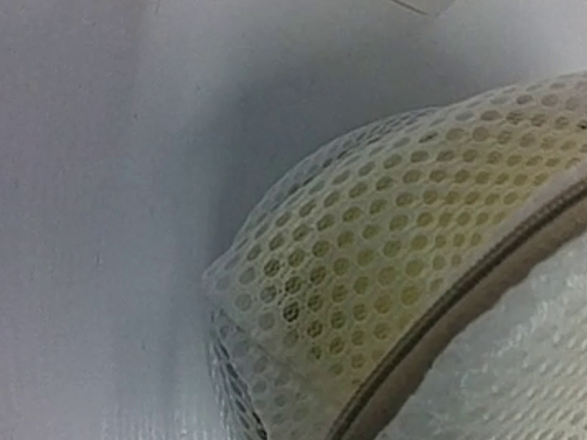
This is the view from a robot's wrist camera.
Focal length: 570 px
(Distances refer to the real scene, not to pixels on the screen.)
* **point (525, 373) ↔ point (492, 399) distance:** 0.6 cm
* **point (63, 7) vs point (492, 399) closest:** point (492, 399)
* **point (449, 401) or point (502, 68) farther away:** point (502, 68)
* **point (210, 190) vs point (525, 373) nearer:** point (525, 373)
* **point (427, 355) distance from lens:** 7.0 cm
